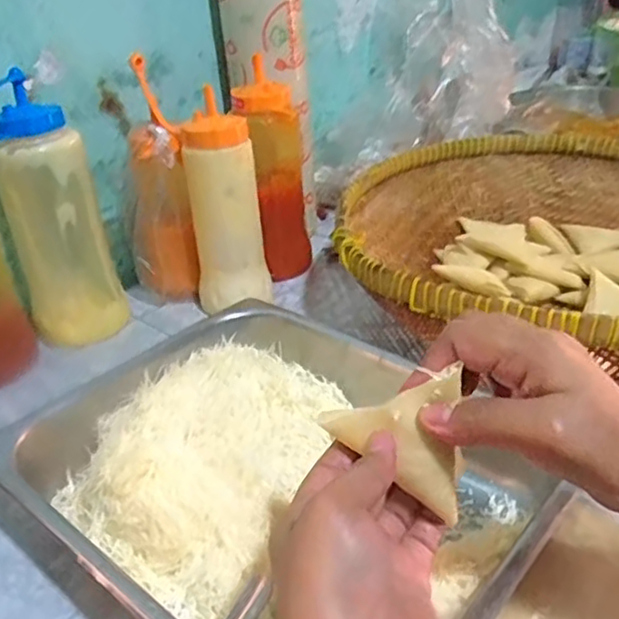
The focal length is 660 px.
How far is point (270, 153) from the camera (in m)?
0.70
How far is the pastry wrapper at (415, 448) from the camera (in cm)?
30.8
